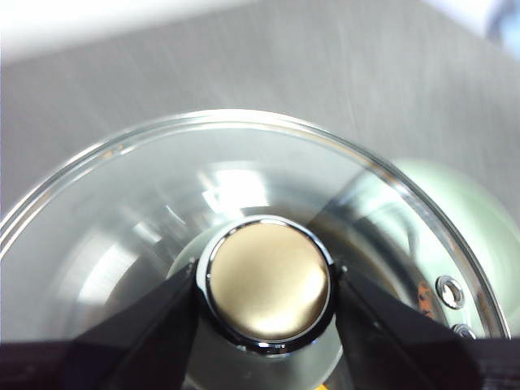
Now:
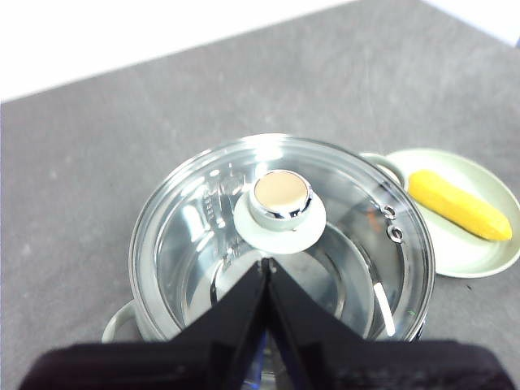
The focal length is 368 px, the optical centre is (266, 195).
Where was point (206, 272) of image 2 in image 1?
hidden
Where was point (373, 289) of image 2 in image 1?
hidden
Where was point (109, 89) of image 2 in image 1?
[34, 80]
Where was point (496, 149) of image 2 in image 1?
[490, 157]
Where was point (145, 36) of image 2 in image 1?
[78, 12]
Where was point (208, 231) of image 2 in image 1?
hidden
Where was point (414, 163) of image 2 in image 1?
hidden
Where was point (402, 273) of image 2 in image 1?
hidden
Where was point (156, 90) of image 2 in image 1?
[95, 82]
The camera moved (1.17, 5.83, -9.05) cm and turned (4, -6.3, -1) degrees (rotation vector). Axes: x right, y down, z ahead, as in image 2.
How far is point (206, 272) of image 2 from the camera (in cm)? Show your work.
In image 1: hidden, so can't triangulate
Depth by eye ≈ 39.3 cm
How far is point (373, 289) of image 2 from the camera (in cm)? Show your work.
In image 1: hidden, so can't triangulate
Depth by eye ≈ 35.9 cm
